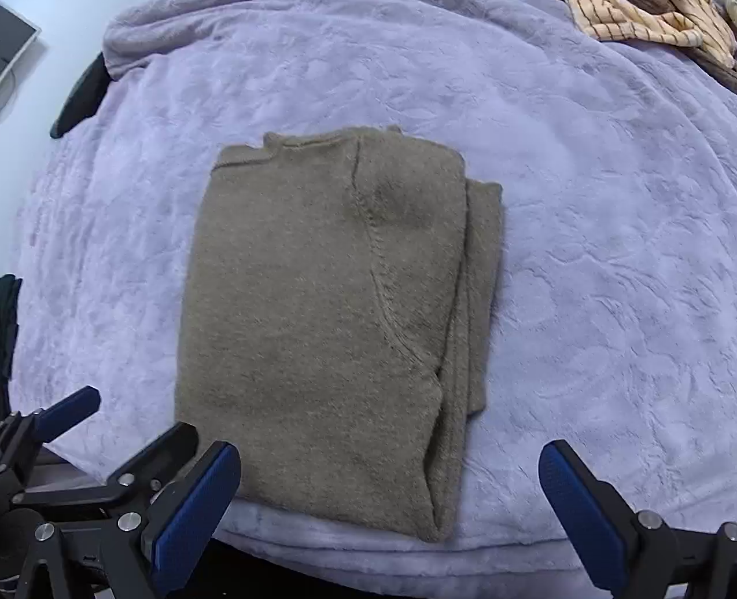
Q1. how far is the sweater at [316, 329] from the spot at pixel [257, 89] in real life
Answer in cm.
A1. Estimated: 27.2cm.

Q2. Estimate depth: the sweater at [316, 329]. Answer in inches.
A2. Estimated at 7.7in.

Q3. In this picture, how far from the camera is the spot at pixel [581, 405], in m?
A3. Close to 0.158m.

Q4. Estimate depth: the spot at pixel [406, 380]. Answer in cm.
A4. It's roughly 17.0cm from the lens.

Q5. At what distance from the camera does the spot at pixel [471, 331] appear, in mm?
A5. 179mm from the camera.

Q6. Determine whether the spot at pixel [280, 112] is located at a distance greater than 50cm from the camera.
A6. No.

